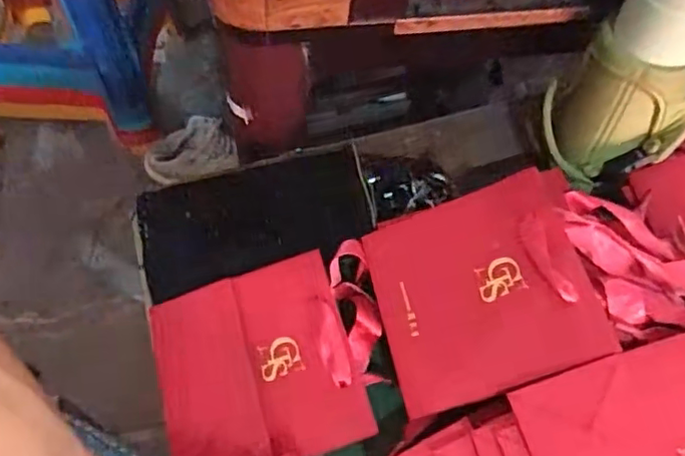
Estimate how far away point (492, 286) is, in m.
0.404
